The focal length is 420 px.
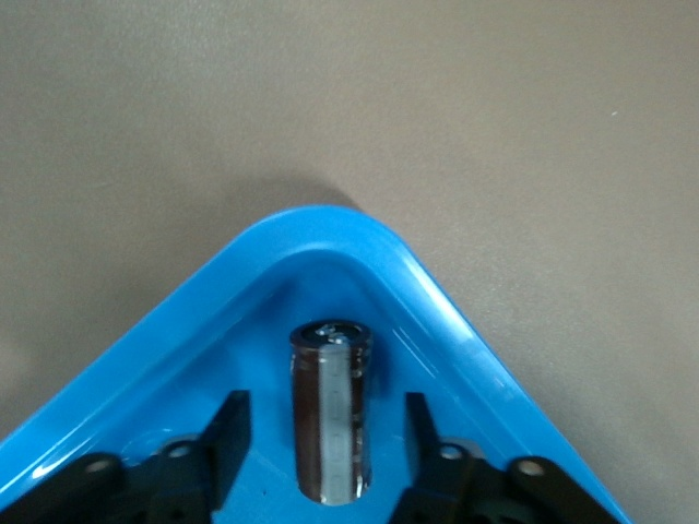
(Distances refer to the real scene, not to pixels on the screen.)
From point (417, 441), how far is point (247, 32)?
0.143m

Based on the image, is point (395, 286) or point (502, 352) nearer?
point (395, 286)

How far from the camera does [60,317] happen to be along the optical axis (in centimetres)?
15.9

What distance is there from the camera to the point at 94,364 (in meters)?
0.132

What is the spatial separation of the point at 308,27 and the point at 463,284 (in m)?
0.109

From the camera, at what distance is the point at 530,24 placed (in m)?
0.147

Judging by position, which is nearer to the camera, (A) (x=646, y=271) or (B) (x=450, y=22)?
(B) (x=450, y=22)

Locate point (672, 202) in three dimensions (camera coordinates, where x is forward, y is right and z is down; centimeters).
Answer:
(16.5, 12.6, -2.5)

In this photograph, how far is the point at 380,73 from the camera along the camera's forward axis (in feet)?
0.483

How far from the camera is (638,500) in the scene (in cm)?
19.8

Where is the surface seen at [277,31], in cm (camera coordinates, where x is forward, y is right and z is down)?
(14.2, -2.5, -8.0)

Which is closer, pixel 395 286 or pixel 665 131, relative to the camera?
pixel 395 286

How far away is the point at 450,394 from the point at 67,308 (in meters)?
0.153

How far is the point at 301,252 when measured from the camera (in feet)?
0.423

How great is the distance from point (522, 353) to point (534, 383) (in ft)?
0.052

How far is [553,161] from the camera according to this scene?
15.8 cm

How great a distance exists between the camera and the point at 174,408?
0.550 ft
